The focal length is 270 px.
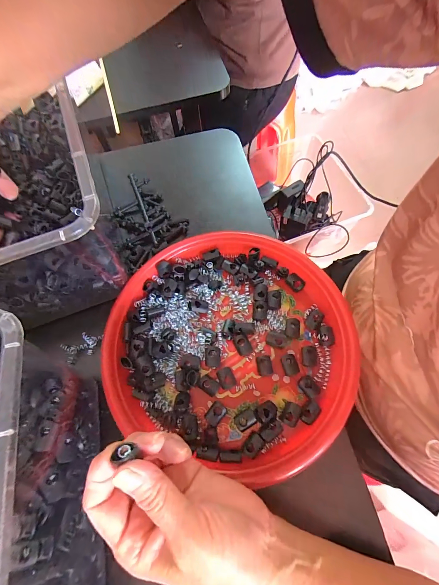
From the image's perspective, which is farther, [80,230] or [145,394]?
[145,394]

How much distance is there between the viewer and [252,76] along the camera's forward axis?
660 mm

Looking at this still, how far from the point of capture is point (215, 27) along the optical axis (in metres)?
0.338

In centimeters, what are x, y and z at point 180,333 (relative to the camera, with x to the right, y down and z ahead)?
(-4.1, 4.3, 28.4)

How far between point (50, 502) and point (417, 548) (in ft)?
2.809

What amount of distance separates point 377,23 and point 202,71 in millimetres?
315

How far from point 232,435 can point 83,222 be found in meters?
0.217

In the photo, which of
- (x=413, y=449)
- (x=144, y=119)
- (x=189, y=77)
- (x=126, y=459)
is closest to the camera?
(x=126, y=459)

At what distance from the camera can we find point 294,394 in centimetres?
25.8

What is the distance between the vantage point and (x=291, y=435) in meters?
0.245

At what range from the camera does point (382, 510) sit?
2.666ft

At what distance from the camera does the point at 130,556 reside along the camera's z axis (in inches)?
6.10

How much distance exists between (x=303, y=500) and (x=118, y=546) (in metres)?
0.171

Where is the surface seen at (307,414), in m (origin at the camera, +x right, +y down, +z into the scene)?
(0.081, 0.111, 0.247)

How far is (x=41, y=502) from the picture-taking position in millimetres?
178

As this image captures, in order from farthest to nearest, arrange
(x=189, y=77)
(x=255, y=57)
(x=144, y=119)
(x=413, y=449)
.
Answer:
(x=255, y=57) > (x=144, y=119) > (x=189, y=77) > (x=413, y=449)

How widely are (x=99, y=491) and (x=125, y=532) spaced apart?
0.093 feet

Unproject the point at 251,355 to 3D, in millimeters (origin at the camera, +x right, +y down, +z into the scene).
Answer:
(33, 64, 273)

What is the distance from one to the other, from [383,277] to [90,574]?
1.172 feet

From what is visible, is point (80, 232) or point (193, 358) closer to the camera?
point (80, 232)

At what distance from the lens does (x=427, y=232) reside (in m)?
0.199

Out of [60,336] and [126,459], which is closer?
[126,459]

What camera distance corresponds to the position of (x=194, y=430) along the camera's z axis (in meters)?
0.251
